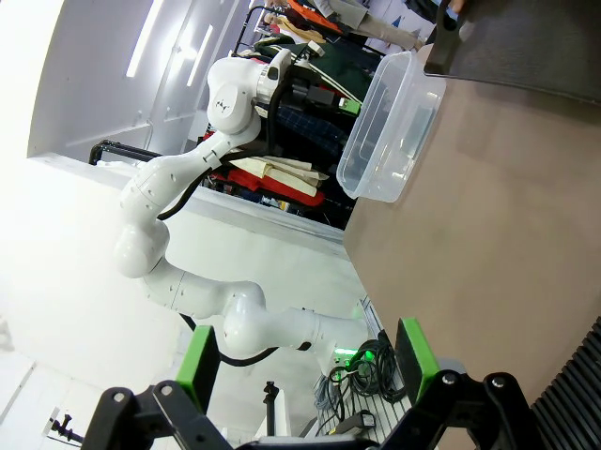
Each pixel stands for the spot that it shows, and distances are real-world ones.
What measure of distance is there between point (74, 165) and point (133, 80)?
1.582m

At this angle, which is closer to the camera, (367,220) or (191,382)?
(191,382)

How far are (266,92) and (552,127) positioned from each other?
1.715 ft

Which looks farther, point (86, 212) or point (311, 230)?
point (311, 230)

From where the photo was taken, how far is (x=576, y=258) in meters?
0.260

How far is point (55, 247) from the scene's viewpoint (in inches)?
73.02

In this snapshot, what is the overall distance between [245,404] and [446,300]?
2.407 m

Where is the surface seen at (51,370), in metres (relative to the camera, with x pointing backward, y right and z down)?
(-2.265, -2.241, 1.242)

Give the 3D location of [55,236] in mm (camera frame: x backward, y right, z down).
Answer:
(-1828, -1618, 28)

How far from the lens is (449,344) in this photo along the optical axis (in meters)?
0.418

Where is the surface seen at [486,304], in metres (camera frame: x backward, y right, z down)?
(-0.375, 0.233, 0.090)

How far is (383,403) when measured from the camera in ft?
2.387

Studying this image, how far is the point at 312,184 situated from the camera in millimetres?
2004

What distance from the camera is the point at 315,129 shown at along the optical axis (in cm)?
177.5

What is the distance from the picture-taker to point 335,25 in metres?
2.833

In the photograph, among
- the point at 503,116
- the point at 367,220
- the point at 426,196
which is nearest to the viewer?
the point at 503,116

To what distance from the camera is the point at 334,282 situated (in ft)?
6.751

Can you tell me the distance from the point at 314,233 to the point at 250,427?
1.752 m

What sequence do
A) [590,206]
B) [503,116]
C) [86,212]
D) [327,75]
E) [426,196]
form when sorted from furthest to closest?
[86,212]
[327,75]
[426,196]
[503,116]
[590,206]

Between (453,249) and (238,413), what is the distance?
100.35 inches

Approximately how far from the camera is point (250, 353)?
32.27 inches

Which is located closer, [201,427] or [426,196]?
[201,427]

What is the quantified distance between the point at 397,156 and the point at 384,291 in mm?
270
